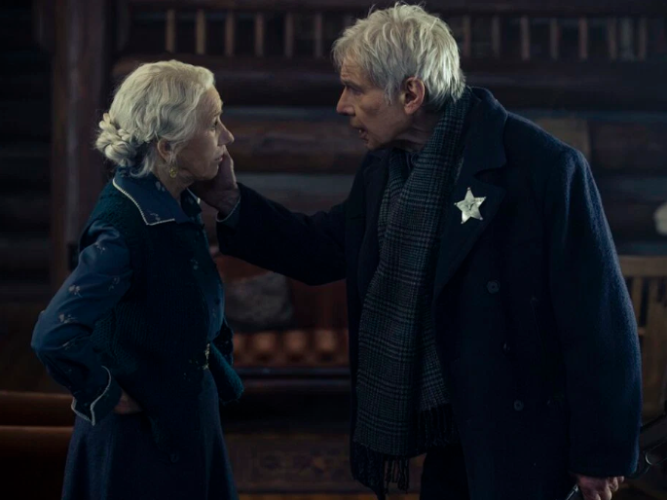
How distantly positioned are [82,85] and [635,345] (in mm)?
7014

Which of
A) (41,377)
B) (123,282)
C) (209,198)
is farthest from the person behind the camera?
(41,377)

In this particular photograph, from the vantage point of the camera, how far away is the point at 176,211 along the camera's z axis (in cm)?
474

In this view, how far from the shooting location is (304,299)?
11483mm

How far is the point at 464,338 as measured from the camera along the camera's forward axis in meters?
4.62

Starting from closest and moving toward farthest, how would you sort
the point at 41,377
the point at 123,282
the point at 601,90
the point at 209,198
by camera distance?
the point at 123,282 < the point at 209,198 < the point at 41,377 < the point at 601,90

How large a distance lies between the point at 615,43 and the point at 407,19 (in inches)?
289

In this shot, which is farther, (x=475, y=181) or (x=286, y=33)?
(x=286, y=33)

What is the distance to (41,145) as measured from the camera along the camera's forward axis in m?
14.6

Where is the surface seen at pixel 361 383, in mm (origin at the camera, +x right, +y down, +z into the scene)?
(66, 315, 5066)

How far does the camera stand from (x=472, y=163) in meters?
4.65

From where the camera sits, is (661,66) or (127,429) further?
(661,66)

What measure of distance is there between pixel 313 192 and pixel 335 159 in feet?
1.40

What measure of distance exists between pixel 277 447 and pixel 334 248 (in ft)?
14.1

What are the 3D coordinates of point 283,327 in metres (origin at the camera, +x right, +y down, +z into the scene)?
(-0.26, 0.40, 11.08)

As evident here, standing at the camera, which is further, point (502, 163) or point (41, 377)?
point (41, 377)

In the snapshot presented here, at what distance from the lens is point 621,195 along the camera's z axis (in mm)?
12529

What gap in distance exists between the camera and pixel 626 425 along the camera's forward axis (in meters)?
4.59

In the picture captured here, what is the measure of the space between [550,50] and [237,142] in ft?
5.98

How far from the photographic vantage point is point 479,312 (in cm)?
458

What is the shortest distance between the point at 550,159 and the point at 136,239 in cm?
89

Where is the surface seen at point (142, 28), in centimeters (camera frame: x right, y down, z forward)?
(-108, -126, 1224)

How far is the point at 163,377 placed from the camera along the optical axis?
182 inches
